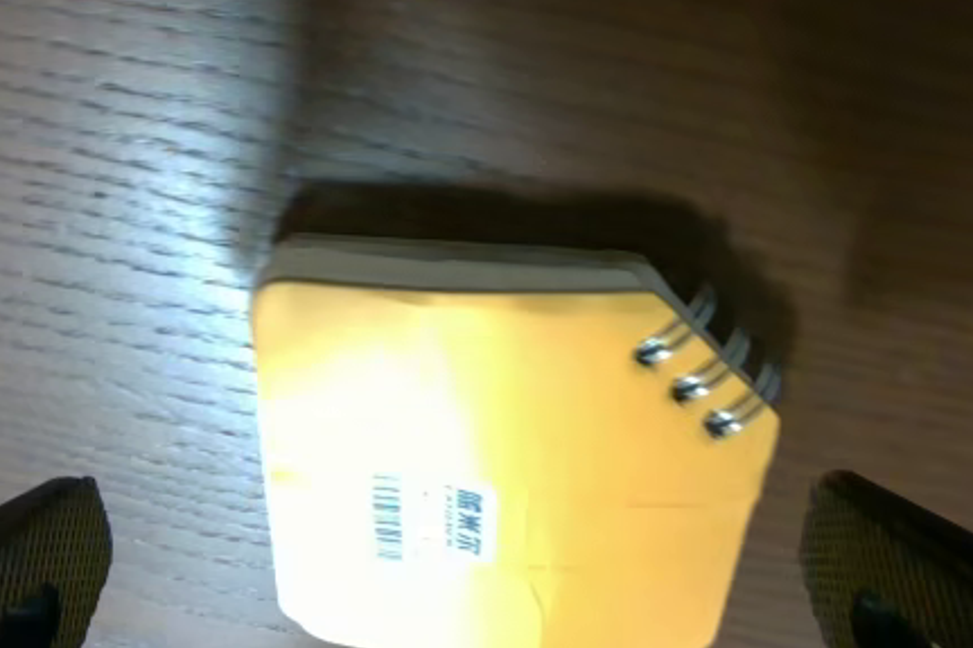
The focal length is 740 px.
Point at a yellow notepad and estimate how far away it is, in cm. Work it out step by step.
Location: (513, 500)
Edge pixels: (264, 444), (764, 474)
Span in pixels = sqrt((764 - 264)^2 + (474 - 444)^2) = 501 px
Actual span ≈ 7.9 cm
Distance = focal length * actual span / span in pixels = 740 * 7.9 / 501 = 11.7 cm
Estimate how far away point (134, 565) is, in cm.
15.6
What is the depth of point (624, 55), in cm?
10.1
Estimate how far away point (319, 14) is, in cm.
10.0
